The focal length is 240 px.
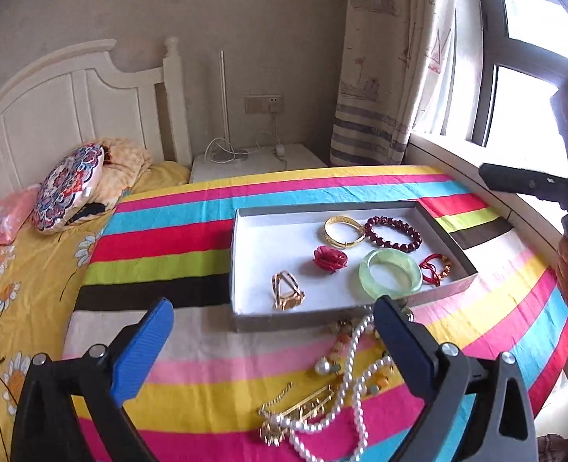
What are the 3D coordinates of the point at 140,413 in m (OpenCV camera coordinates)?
(-0.120, 0.156, 0.136)

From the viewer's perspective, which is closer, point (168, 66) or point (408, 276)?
point (408, 276)

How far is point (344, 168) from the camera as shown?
0.527 m

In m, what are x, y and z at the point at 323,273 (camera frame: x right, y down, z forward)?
(0.045, 0.048, 0.275)

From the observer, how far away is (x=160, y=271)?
27.2 cm

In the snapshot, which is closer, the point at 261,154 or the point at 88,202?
the point at 88,202

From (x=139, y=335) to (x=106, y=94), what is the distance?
1.108 metres

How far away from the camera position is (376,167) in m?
0.544

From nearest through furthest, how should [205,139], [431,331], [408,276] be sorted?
[431,331] < [408,276] < [205,139]

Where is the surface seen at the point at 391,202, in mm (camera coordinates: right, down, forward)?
(167, -44, 353)

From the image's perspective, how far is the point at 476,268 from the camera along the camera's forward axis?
23.2 cm

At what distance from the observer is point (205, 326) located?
0.217 m

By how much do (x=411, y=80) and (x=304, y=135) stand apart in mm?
646

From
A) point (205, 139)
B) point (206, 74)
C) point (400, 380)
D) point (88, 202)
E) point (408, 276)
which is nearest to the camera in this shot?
point (400, 380)

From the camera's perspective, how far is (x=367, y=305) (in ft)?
0.678

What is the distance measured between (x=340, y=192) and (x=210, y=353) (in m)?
0.344

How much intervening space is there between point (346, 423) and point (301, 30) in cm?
122.7

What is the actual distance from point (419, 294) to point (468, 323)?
0.292ft

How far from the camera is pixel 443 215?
38.3 cm

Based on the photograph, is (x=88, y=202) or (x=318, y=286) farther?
(x=88, y=202)

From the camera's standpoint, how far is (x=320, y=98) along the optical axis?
40.25 inches

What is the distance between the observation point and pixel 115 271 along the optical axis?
0.265 meters

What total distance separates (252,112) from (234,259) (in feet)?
3.037
